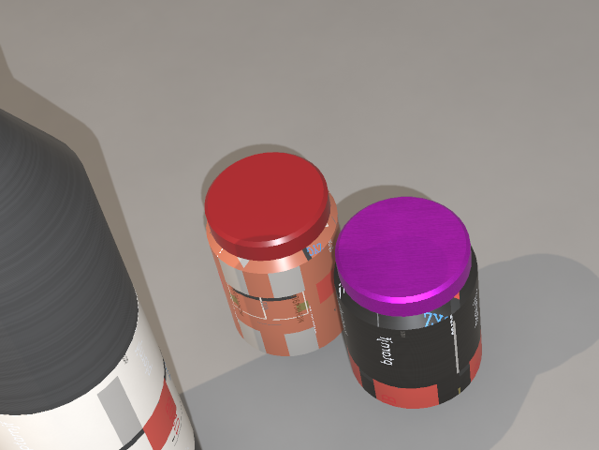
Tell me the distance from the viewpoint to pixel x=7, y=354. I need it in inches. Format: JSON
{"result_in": 18.2}
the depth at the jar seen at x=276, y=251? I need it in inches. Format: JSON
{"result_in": 23.9}
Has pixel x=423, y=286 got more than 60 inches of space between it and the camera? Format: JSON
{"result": false}
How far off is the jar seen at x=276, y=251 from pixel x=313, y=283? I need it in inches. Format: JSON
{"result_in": 1.4}
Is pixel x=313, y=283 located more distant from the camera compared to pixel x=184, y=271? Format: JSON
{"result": false}
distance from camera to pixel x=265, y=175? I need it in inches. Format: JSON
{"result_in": 24.9}
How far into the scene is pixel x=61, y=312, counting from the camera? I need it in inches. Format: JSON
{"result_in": 18.1}
